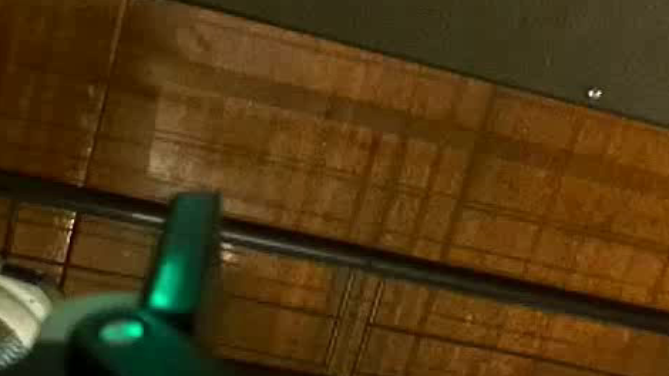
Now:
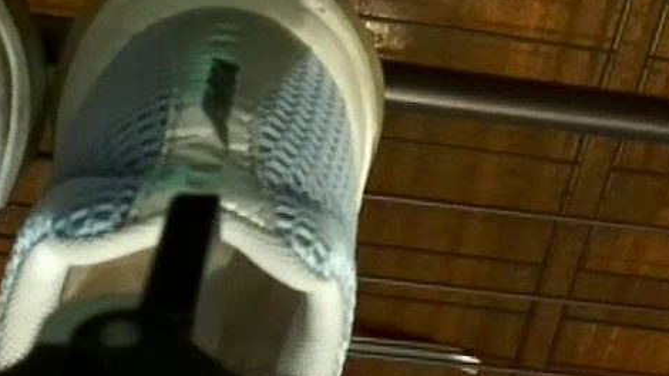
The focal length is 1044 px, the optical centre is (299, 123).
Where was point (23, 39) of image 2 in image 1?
out of view
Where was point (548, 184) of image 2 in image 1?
out of view
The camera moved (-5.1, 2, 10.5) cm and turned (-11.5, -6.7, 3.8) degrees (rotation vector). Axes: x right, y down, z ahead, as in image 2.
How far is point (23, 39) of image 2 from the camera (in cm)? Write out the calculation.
Match in image 1: out of view, so can't triangulate
Depth ≈ 26.4 cm
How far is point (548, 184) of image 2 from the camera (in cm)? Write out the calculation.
Match in image 1: out of view, so can't triangulate
Depth ≈ 68.2 cm
